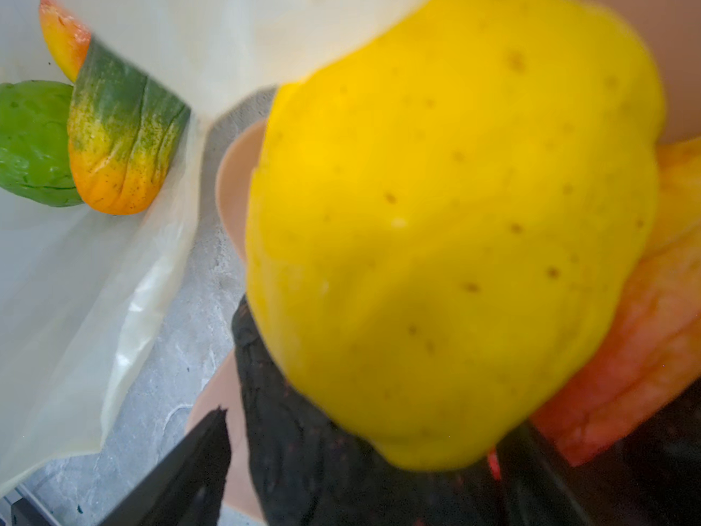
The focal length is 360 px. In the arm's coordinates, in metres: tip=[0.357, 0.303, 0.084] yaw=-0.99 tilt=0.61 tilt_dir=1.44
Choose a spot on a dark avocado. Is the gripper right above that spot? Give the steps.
Dark avocado: pixel (322, 460)
Where the gripper would land: (359, 431)
Offset right in the picture ≈ 0.001 m
Offset up in the picture ≈ 0.005 m (measured parallel to the ground, though from here the point appears below the landing spot)
Picture right, in the arm's axes = (cos(yaw), sin(yaw)) = (cos(-0.99), sin(-0.99)) = (0.549, -0.836)
Picture up, in the arm's axes = (-sin(yaw), cos(yaw)) = (0.836, 0.549)
Move = offset right × picture right + offset up × picture up = 0.001 × (0.549, -0.836) + 0.005 × (0.836, 0.549) = (0.005, 0.002) m
Goal = tip + move = (0.357, 0.303) + (0.005, 0.002) = (0.362, 0.305) m
Length of the move = √(0.005² + 0.002²) = 0.005 m
Lined up (within 0.02 m)? 0.005 < 0.02, so yes
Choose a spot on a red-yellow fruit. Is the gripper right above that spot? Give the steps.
Red-yellow fruit: pixel (63, 37)
Where the gripper would land: (359, 431)
Offset right in the picture ≈ -0.190 m
Offset up in the picture ≈ 0.135 m
Picture right, in the arm's axes = (cos(yaw), sin(yaw)) = (cos(-0.99), sin(-0.99)) = (0.549, -0.836)
Picture up, in the arm's axes = (-sin(yaw), cos(yaw)) = (0.836, 0.549)
Move = offset right × picture right + offset up × picture up = -0.190 × (0.549, -0.836) + 0.135 × (0.836, 0.549) = (0.009, 0.233) m
Goal = tip + move = (0.357, 0.303) + (0.009, 0.233) = (0.366, 0.536) m
Length of the move = √(0.009² + 0.233²) = 0.233 m
Lined up (within 0.02 m)? 0.233 ≥ 0.02, so no
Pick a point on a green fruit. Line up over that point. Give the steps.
Green fruit: pixel (22, 143)
Where the gripper would land: (359, 431)
Offset right in the picture ≈ -0.222 m
Offset up in the picture ≈ 0.085 m
Picture right, in the arm's axes = (cos(yaw), sin(yaw)) = (cos(-0.99), sin(-0.99)) = (0.549, -0.836)
Picture up, in the arm's axes = (-sin(yaw), cos(yaw)) = (0.836, 0.549)
Move = offset right × picture right + offset up × picture up = -0.222 × (0.549, -0.836) + 0.085 × (0.836, 0.549) = (-0.051, 0.232) m
Goal = tip + move = (0.357, 0.303) + (-0.051, 0.232) = (0.306, 0.535) m
Length of the move = √((-0.051)² + 0.232²) = 0.238 m
Already lined up (within 0.02 m)? 0.238 ≥ 0.02, so no
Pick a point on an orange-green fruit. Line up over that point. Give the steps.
Orange-green fruit: pixel (122, 143)
Where the gripper would land: (359, 431)
Offset right in the picture ≈ -0.153 m
Offset up in the picture ≈ 0.082 m
Picture right, in the arm's axes = (cos(yaw), sin(yaw)) = (cos(-0.99), sin(-0.99)) = (0.549, -0.836)
Picture up, in the arm's axes = (-sin(yaw), cos(yaw)) = (0.836, 0.549)
Move = offset right × picture right + offset up × picture up = -0.153 × (0.549, -0.836) + 0.082 × (0.836, 0.549) = (-0.015, 0.173) m
Goal = tip + move = (0.357, 0.303) + (-0.015, 0.173) = (0.342, 0.476) m
Length of the move = √((-0.015)² + 0.173²) = 0.174 m
Already lined up (within 0.02 m)? 0.174 ≥ 0.02, so no
